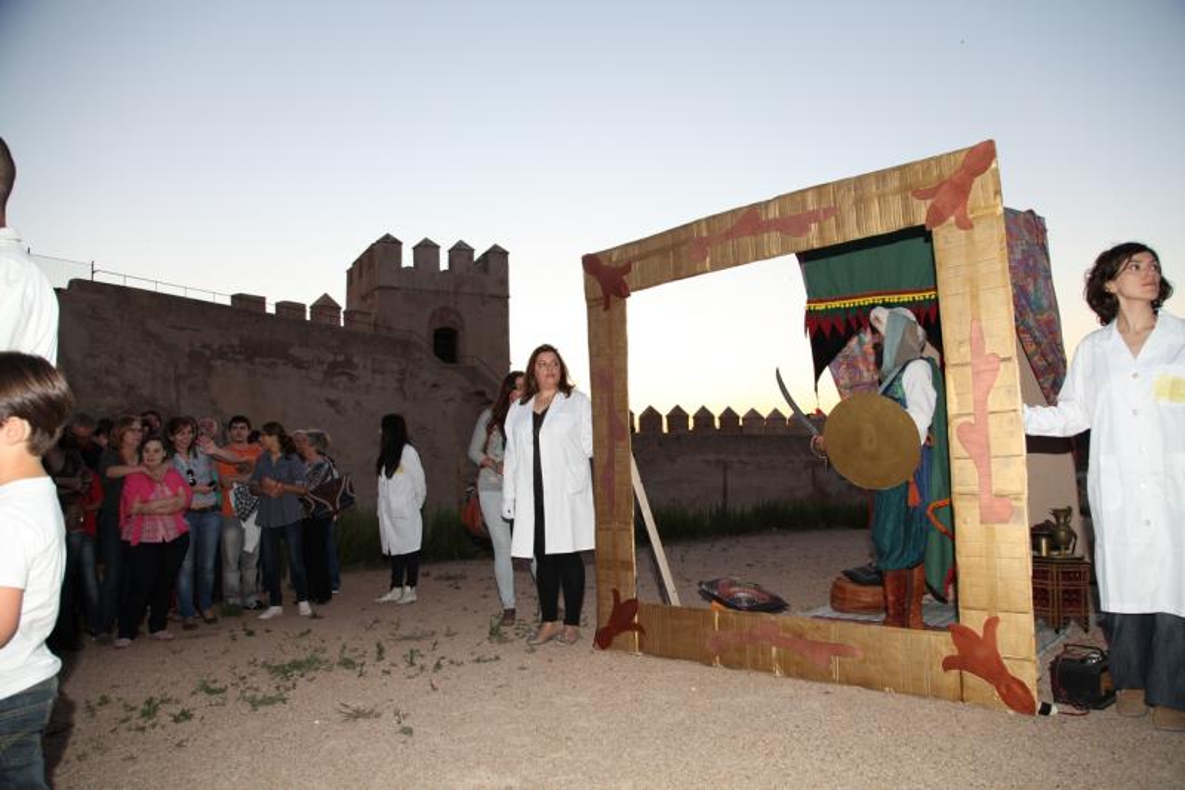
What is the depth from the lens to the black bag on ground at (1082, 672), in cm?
373.8
